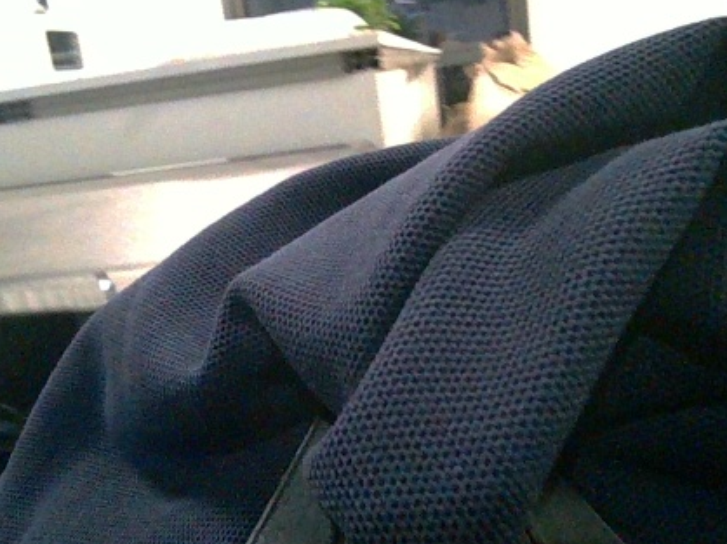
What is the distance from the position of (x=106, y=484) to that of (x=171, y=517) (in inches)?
0.67

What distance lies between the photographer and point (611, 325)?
6.4cm

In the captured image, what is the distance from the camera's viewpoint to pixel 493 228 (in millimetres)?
73

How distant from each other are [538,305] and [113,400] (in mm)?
74

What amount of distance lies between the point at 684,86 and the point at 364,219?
3.9 cm

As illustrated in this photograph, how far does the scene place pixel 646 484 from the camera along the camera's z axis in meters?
0.09

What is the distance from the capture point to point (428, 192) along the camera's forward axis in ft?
0.24

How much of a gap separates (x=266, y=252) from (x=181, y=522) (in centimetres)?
4.2

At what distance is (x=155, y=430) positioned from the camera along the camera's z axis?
0.10 m

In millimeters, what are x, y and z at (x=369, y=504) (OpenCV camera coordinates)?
(0, 21, 63)

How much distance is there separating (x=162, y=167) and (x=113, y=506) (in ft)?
2.37

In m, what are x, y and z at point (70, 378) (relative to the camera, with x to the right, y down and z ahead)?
(-0.053, 0.019, 0.122)

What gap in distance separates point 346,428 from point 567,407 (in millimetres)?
20

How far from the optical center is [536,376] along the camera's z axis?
0.210 feet

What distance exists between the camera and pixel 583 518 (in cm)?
6.8

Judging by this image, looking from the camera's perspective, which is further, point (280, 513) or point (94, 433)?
point (94, 433)

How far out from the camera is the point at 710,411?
0.09 m

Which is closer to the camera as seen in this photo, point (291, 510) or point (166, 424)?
point (291, 510)

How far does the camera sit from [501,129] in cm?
7.6

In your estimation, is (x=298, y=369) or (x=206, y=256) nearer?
(x=298, y=369)

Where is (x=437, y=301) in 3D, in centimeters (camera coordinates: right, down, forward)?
(0.7, 0.3, 6.9)
